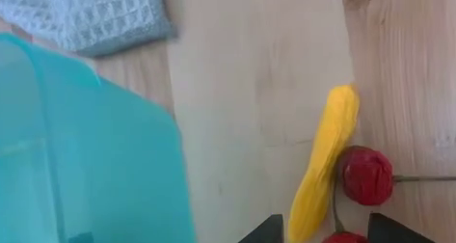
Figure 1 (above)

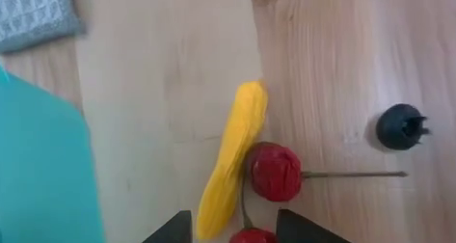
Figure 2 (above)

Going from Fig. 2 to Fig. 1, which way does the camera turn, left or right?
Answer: Left
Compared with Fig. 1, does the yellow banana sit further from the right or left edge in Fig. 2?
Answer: Right
